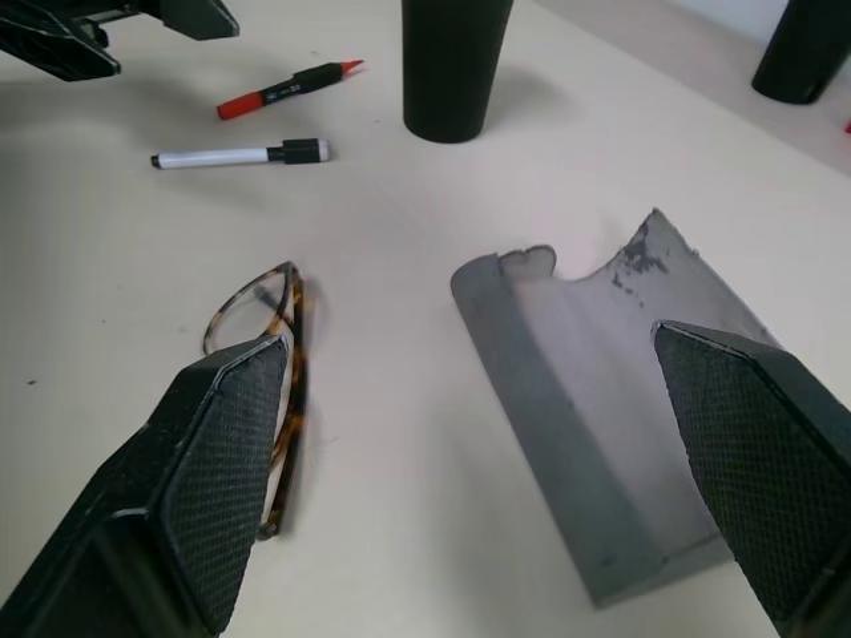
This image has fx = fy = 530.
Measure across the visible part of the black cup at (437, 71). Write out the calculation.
Actual span: about 5.8 cm
Edge pixels: (404, 71), (493, 71)
Span in the image = 493 - 404 = 89 px
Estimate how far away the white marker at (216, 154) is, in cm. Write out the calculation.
Actual span: about 10.9 cm
Edge pixels: (150, 157), (330, 150)
Span in the image = sqrt((330 - 150)^2 + (157 - 150)^2) = 180 px
Depth = focal length * actual span / span in the image = 530 * 10.9 / 180 = 32.1 cm
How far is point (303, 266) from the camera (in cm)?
27.6
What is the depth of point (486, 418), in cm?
22.3
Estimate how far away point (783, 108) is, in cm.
46.9
